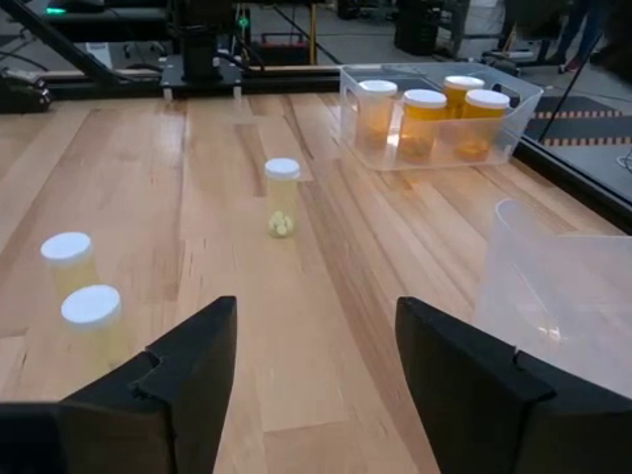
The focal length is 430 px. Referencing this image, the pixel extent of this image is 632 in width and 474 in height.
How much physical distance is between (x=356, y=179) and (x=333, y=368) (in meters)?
0.248

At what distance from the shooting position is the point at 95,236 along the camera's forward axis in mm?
343

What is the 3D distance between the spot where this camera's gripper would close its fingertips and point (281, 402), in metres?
0.146

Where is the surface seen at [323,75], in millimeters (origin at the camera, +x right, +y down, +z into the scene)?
(11, -283, 747)

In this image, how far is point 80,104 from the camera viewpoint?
1.978 ft

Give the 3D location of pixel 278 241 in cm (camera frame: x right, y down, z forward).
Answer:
(-3.2, 0.4, 35.7)

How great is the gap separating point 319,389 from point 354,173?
27.9 cm

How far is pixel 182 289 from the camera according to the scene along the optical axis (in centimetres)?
30.1

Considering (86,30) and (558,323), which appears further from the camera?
(86,30)

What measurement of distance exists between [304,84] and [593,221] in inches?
18.45

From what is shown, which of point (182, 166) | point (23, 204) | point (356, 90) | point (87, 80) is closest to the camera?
point (23, 204)

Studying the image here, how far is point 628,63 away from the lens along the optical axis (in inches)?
7.37

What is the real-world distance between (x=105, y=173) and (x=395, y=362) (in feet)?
1.158

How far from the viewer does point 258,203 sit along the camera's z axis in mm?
405

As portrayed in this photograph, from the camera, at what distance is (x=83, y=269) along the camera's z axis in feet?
0.766

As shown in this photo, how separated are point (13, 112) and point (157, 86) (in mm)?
205

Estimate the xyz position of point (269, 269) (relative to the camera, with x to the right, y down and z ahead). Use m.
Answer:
(-0.037, 0.025, 0.326)

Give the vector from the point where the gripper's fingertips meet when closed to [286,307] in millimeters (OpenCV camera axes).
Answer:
(-23, 30, 185)

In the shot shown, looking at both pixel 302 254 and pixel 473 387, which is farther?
pixel 302 254

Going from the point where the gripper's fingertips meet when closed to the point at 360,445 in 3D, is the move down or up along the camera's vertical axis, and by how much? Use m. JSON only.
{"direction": "down", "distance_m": 0.087}

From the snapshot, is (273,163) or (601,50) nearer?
(601,50)

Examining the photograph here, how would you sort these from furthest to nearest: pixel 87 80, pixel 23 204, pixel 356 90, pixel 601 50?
1. pixel 87 80
2. pixel 356 90
3. pixel 23 204
4. pixel 601 50

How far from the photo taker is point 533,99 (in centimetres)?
47.9

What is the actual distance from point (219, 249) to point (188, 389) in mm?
285

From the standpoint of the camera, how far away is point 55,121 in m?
0.547

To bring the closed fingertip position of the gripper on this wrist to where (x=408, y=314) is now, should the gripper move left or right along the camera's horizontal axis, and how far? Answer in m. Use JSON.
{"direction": "right", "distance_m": 0.019}

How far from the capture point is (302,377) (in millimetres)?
248
